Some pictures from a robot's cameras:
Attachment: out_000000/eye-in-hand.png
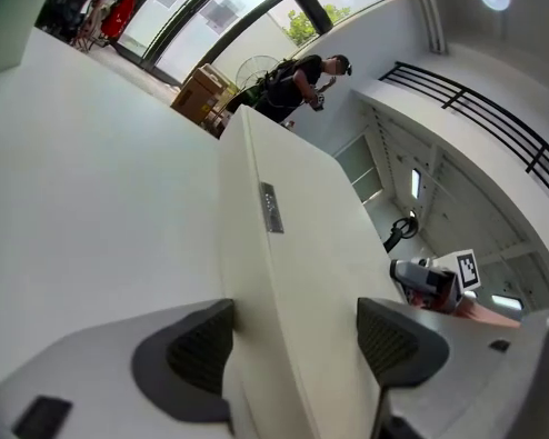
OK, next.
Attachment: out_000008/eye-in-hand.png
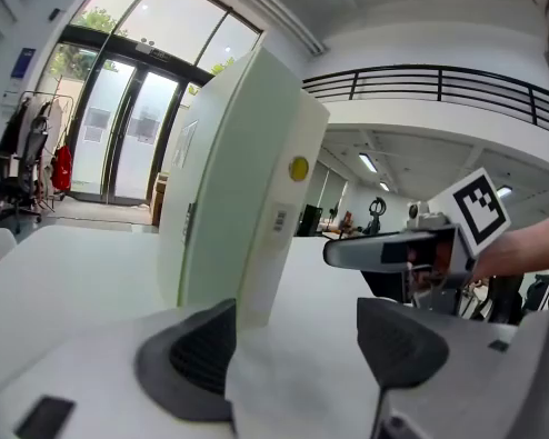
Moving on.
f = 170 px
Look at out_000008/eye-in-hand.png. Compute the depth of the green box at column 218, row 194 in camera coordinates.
The depth is 0.4 feet.
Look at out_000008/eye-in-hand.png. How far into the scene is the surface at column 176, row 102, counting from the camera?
Estimated at 8.0 feet.
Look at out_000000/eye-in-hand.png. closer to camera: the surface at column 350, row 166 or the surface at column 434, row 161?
I'd say the surface at column 434, row 161.
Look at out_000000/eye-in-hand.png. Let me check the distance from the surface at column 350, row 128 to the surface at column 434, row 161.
The distance is about 6.5 feet.
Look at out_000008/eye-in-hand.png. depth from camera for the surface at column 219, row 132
It's about 0.4 feet away.
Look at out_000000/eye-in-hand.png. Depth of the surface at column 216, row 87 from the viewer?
The camera is 5.9 feet from the surface at column 216, row 87.
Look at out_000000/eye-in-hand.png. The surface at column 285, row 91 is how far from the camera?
The depth is 4.3 feet.
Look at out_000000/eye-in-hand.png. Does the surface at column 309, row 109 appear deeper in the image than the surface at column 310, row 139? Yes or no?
No.
